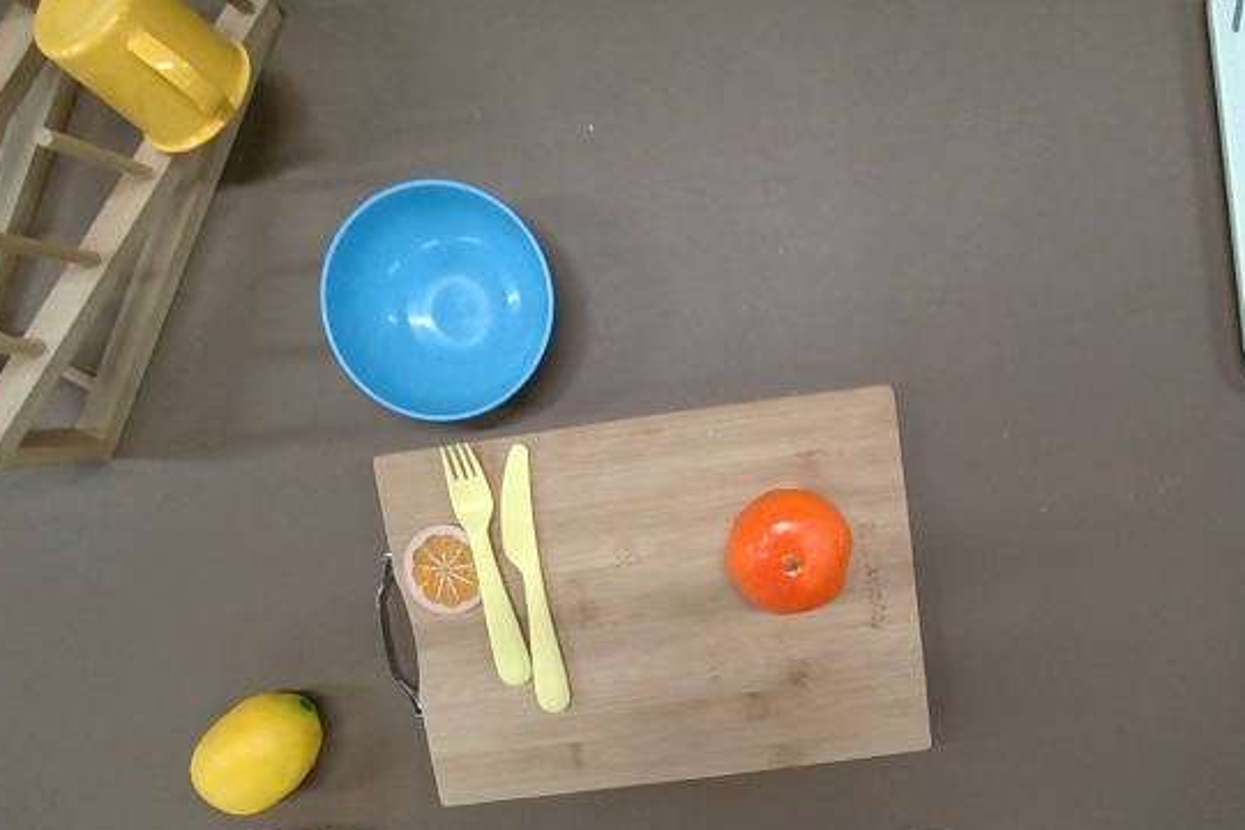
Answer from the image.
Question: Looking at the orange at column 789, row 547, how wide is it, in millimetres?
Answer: Looks like 70 millimetres.

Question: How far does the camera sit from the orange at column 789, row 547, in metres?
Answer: It's roughly 0.504 metres from the lens.

